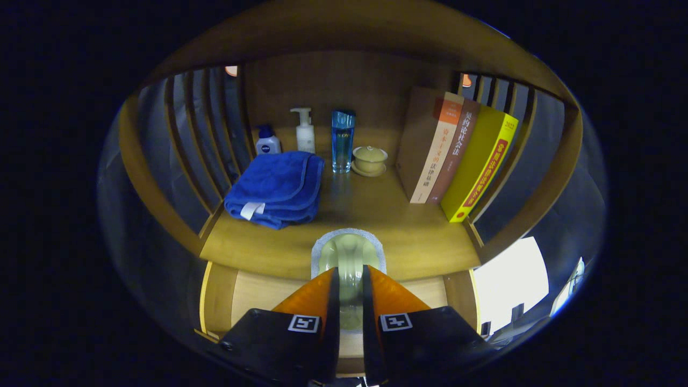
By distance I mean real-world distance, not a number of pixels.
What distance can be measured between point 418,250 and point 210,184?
0.43 metres

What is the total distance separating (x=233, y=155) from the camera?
1.142 feet

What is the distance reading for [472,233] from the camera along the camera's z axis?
0.30 m

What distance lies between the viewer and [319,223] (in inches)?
12.65

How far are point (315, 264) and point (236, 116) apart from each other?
1.388 ft

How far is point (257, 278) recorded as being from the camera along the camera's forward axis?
1.099 feet

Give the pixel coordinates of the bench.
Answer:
(420,242)

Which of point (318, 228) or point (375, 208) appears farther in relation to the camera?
point (375, 208)

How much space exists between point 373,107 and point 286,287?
1.726 feet

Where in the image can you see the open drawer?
(252, 293)

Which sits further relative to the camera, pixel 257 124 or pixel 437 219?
pixel 257 124

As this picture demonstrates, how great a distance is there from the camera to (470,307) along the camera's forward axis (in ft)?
0.71

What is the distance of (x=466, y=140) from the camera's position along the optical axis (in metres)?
0.26

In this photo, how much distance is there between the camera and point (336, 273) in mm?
125

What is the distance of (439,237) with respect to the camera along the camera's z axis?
1.005 ft

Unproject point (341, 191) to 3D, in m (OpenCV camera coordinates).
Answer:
(-0.017, -0.025, 0.399)

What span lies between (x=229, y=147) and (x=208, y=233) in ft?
0.74

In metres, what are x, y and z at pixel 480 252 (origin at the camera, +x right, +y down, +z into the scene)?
(0.260, 0.117, 0.259)

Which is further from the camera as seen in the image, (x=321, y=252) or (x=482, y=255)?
(x=482, y=255)
